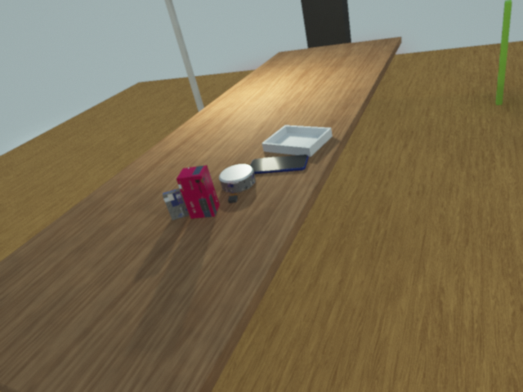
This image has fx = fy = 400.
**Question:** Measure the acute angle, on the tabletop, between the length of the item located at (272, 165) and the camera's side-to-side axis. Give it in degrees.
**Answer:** 13

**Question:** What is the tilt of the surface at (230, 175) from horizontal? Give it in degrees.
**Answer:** 0

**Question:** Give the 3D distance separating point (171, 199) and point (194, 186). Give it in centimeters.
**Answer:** 7.2

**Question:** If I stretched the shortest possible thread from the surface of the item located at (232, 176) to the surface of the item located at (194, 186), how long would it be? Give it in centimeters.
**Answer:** 4.7

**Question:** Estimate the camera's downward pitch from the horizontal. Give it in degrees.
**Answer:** 30

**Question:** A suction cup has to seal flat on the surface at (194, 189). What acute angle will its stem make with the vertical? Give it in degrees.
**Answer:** 90

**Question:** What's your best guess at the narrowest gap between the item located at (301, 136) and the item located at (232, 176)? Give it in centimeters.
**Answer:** 12.7

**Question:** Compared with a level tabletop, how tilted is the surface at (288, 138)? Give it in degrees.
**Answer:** 1

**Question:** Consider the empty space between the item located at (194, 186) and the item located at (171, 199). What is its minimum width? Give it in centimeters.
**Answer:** 0.8

